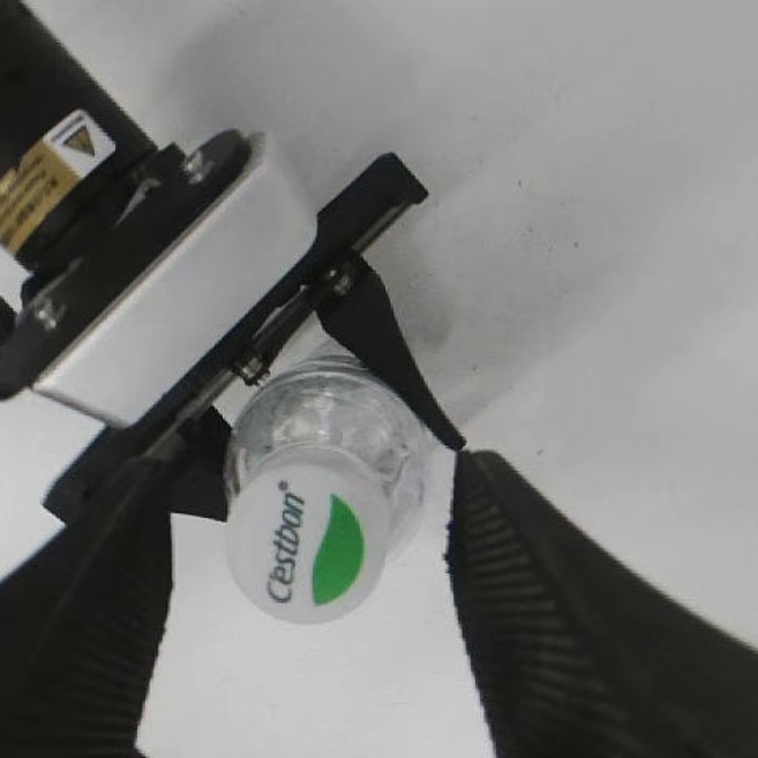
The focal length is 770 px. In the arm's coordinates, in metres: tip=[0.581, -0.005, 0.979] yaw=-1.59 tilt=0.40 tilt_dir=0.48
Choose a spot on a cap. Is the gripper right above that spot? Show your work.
Cap: at (305, 548)
Going straight down, the gripper lands at: (352, 451)
Offset right in the picture ≈ -0.009 m
Offset up in the picture ≈ -0.020 m
Picture right, in the arm's axes = (cos(yaw), sin(yaw)) = (cos(-1.59), sin(-1.59)) = (-0.019, -1.000)
Picture up, in the arm's axes = (-sin(yaw), cos(yaw)) = (1.000, -0.019)
Move = offset right × picture right + offset up × picture up = -0.009 × (-0.019, -1.000) + (-0.020) × (1.000, -0.019) = (-0.020, 0.009) m
Goal = tip + move = (0.581, -0.005) + (-0.020, 0.009) = (0.561, 0.004) m
Distance to move = √((-0.020)² + 0.009²) = 0.022 m
Lined up (within 0.02 m)? 0.022 ≥ 0.02, so no
